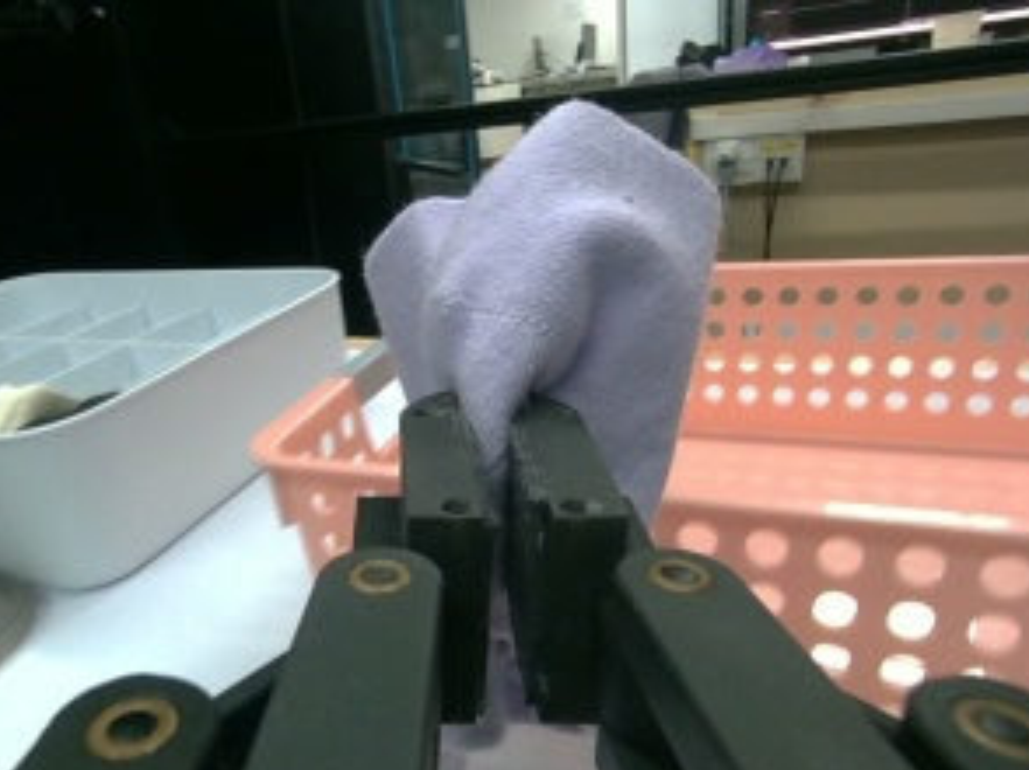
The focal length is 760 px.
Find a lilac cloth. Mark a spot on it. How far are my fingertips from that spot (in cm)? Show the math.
Where the fingertips would meet: pixel (481, 464), depth ~ 11.2 cm
Lilac cloth: pixel (558, 295), depth ~ 9.9 cm
Ahead = object depth - fingertip depth = 9.9 - 11.2 = -1.3 cm
Right of the fingertips ~ 0.9 cm
Down from the fingertips ~ -2.3 cm
Distance = sqrt(ahead**2 + right**2 + down**2) = sqrt((-1.3)**2 + 0.9**2 + (-2.3)**2) = 2.8 cm
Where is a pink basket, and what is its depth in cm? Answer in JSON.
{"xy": [946, 369], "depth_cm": 31.6}
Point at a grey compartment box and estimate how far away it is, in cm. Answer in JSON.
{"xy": [82, 509], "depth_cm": 30.4}
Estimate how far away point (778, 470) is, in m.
0.329
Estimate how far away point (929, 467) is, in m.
0.313
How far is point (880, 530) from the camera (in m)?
0.159
